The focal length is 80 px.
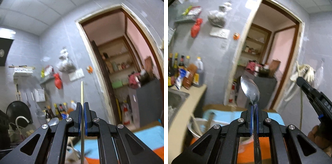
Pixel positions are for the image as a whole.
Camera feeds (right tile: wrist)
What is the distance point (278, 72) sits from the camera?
126.0 cm

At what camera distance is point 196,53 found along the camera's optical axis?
55.5cm

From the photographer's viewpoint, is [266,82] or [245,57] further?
[245,57]

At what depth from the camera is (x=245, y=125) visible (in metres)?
0.074

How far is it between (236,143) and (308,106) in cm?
97.6

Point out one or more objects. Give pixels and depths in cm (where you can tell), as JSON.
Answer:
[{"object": "pale counter", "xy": [181, 126]}, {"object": "open doorway", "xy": [273, 57], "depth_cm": 170.1}, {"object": "red bag", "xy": [196, 28]}, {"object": "grey bag", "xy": [217, 17]}, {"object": "metal spoon", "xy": [250, 88], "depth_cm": 13.9}]

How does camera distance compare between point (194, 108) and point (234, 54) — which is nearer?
point (194, 108)

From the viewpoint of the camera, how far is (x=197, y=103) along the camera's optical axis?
15.86 inches

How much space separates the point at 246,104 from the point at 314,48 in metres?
1.395

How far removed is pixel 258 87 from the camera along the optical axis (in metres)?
1.281

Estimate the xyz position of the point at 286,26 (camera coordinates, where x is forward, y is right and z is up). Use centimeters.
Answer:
(126.8, 80.7, 125.8)

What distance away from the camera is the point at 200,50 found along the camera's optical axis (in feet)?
1.842

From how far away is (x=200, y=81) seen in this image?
578 millimetres

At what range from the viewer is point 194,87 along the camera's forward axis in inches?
21.22

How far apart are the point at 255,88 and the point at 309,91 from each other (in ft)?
0.363

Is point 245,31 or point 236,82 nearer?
point 245,31

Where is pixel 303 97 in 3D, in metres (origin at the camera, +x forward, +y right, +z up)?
(0.788, 0.667, -0.190)

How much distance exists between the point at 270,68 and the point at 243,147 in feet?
5.020
